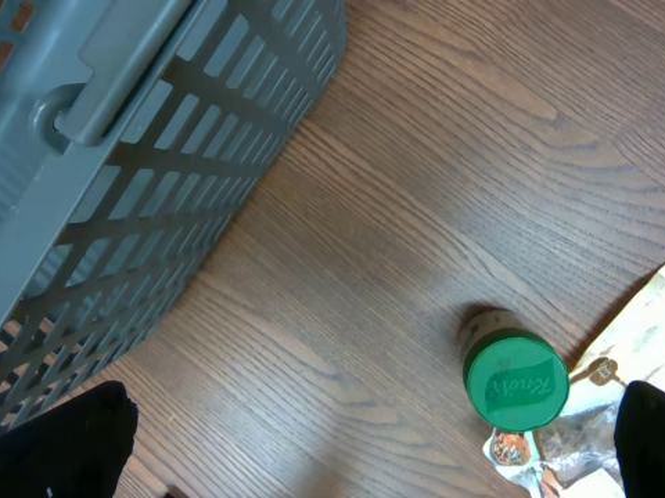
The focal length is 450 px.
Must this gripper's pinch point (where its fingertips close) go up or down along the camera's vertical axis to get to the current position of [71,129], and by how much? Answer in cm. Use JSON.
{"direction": "up", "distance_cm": 7.1}

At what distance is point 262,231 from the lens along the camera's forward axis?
405 mm

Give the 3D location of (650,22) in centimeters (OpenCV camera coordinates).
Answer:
(24.6, -17.5, 33.3)

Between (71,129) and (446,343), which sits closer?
(71,129)

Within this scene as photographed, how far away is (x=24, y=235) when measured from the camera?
151 millimetres

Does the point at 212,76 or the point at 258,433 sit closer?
the point at 212,76

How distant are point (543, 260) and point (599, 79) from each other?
0.15m

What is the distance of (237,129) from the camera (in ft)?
0.80

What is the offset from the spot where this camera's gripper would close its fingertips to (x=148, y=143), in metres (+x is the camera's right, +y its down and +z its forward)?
(-0.073, -0.074, 0.079)

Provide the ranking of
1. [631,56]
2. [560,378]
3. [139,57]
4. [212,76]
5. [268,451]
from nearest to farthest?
[139,57] → [212,76] → [560,378] → [631,56] → [268,451]

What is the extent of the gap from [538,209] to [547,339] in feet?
0.36

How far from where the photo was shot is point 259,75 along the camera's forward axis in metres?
0.22

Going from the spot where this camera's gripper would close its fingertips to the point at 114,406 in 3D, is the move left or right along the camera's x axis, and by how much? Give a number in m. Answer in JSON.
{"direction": "left", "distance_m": 0.048}

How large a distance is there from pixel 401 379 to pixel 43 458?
345 mm

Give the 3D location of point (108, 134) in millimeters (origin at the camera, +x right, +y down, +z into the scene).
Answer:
(-71, -36, 145)

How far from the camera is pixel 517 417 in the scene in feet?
0.95

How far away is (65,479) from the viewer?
8.0cm

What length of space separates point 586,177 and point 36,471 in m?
0.39

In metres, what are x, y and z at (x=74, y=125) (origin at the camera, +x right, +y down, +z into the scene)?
(-0.079, -0.038, 0.140)

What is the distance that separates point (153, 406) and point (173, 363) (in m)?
0.05

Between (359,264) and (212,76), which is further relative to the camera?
(359,264)

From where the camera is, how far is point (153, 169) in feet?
0.63

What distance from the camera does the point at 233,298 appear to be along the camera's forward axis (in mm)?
415

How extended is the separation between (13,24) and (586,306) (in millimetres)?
533

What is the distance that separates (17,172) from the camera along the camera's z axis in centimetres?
43.2

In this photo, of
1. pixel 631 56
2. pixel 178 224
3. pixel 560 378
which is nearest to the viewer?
pixel 178 224

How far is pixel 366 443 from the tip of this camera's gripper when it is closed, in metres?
0.34
